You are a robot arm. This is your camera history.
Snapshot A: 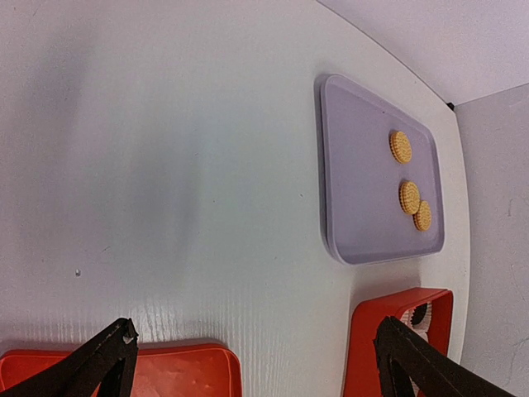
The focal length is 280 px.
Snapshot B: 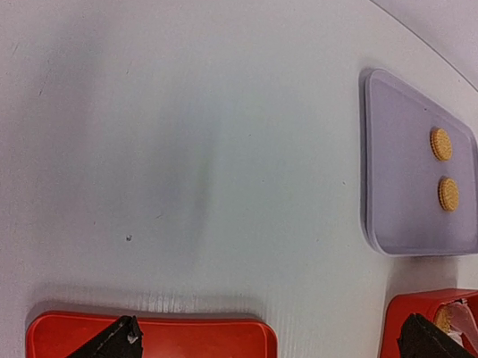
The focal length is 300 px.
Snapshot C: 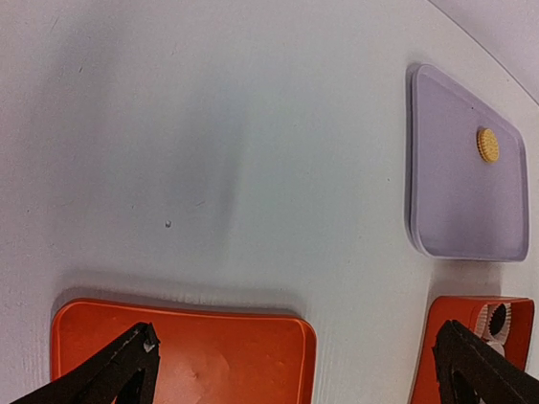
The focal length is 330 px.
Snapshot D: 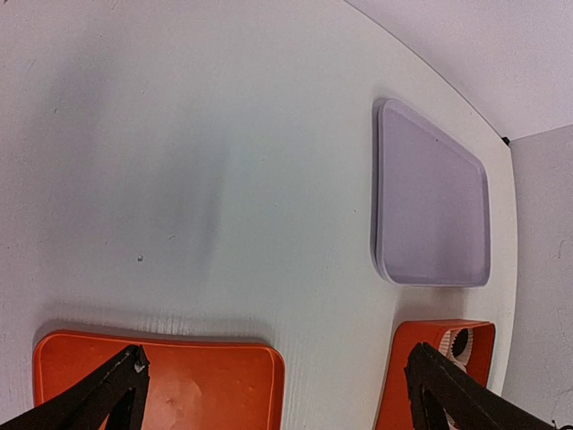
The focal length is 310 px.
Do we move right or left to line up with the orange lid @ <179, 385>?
Left.
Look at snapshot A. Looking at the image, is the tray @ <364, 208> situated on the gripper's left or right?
Right.
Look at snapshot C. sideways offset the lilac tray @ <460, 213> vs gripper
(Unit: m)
Right: 0.192 m.
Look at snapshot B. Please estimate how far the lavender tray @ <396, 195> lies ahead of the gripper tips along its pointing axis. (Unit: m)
0.230 m.
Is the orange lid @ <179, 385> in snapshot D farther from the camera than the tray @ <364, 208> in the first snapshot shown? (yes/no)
No.
